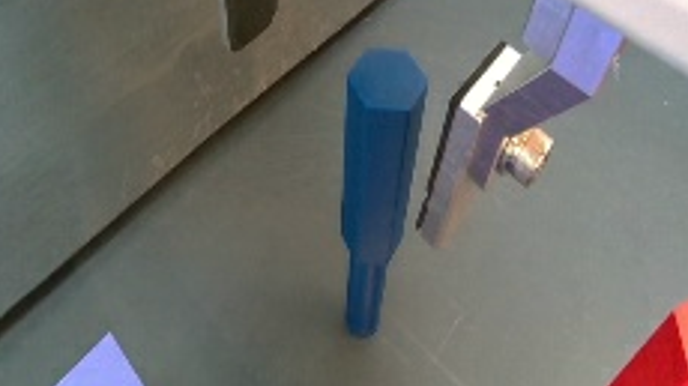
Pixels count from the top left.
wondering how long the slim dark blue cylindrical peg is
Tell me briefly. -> Roughly 99 millimeters at its longest.
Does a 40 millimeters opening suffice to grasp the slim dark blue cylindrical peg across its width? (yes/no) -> yes
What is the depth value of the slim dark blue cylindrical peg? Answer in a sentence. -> The camera is 128 millimeters from the slim dark blue cylindrical peg.
